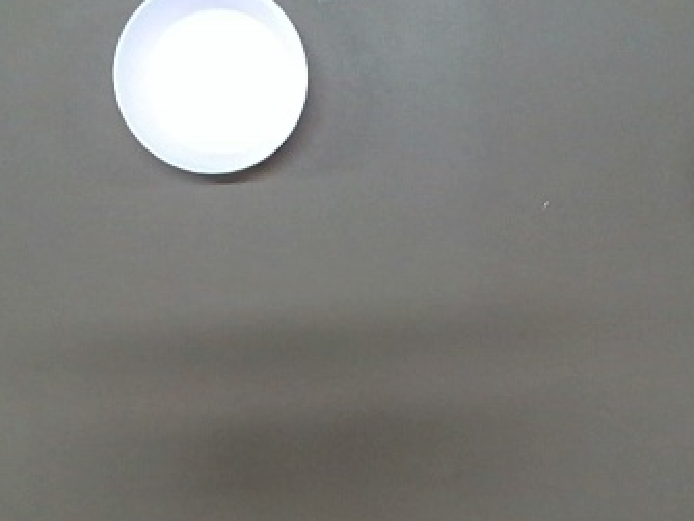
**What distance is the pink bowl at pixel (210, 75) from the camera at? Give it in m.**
Approx. 0.53 m

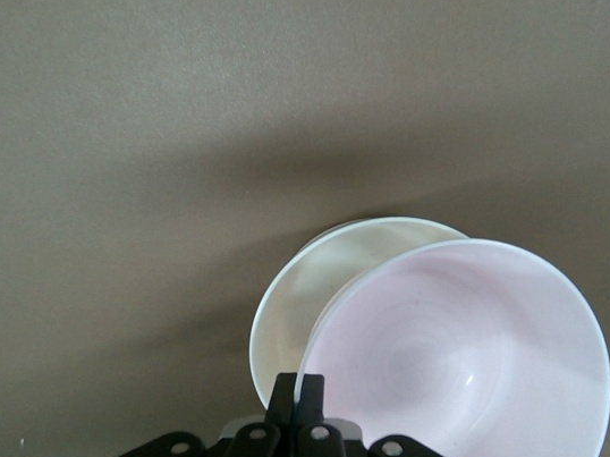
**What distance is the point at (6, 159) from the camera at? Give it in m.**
Approx. 0.20 m

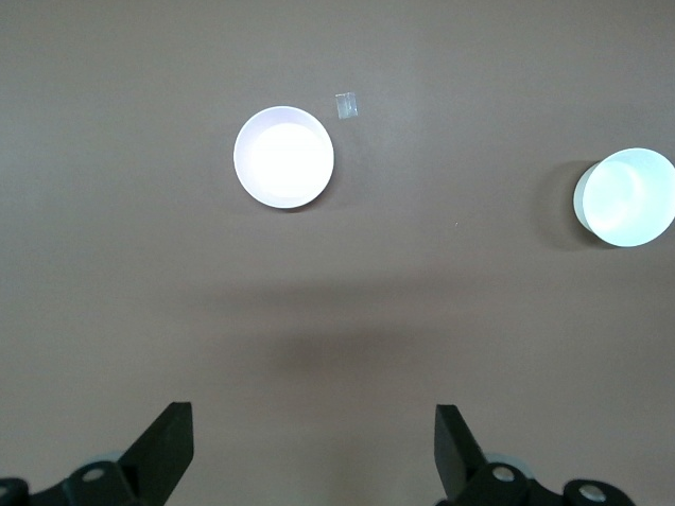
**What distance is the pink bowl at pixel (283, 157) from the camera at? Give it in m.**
Approx. 0.53 m

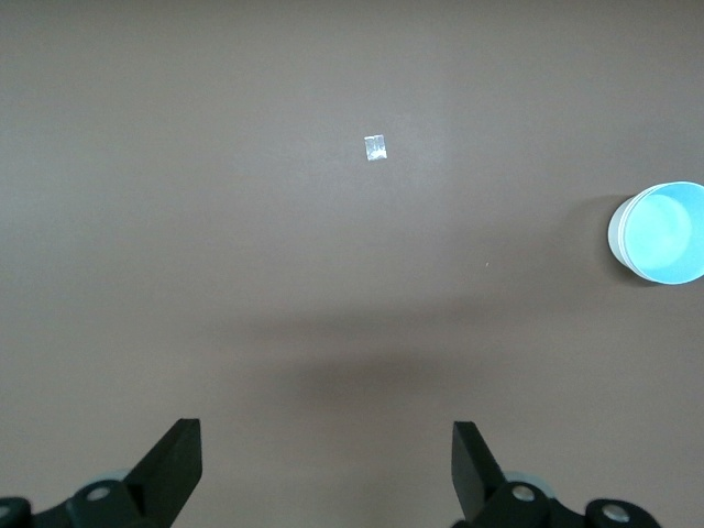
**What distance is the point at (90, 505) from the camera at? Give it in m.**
Approx. 0.10 m

